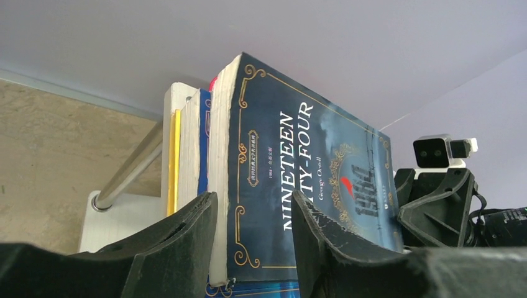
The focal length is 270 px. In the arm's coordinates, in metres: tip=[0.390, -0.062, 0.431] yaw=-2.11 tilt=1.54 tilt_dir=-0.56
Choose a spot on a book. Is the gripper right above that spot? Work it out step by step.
Book: at (291, 144)
Spot straight below the gripper: (250, 198)
Error right in the image ≈ 0.024 m
Error up in the image ≈ 0.047 m
Image right, in the arm's axes = (cos(yaw), sin(yaw)) = (cos(-2.11), sin(-2.11)) = (-0.513, -0.858)
Image up, in the arm's axes = (-sin(yaw), cos(yaw)) = (0.858, -0.513)
Move = error right × image right + error up × image up = 0.024 × (-0.513, -0.858) + 0.047 × (0.858, -0.513) = (0.028, -0.045) m
New position = tip + move = (0.390, -0.062) + (0.028, -0.045) = (0.418, -0.107) m
Distance to move = √(0.028² + (-0.045)²) = 0.053 m
Lined up (within 0.02 m)? 0.053 ≥ 0.02, so no
